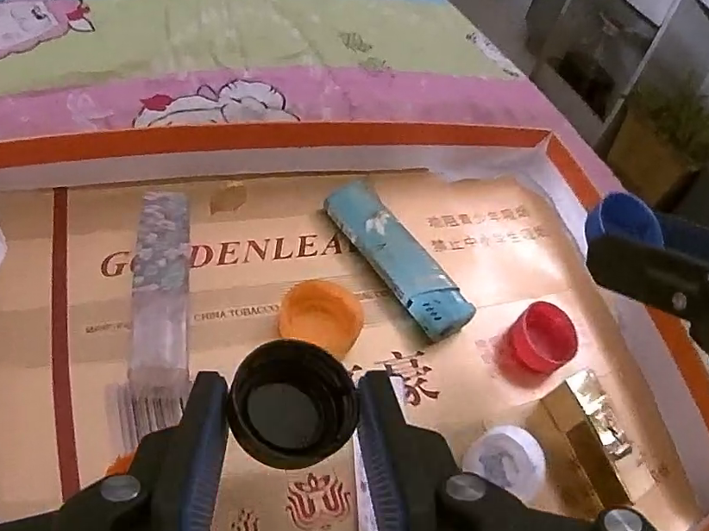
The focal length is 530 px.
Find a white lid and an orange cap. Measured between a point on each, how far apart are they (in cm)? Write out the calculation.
White lid: at (509, 459), depth ≈ 17.0 cm
Orange cap: at (323, 315), depth ≈ 19.6 cm
Gap in the image plane ≈ 8.4 cm
Depth gap = 19.6 − 17.0 = 2.6 cm
Total distance = √(gap in the image plane² + depth gap²) = √(8.4² + 2.6²) = 8.8 cm
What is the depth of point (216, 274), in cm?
20.9
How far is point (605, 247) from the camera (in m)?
0.15
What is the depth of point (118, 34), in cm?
32.0
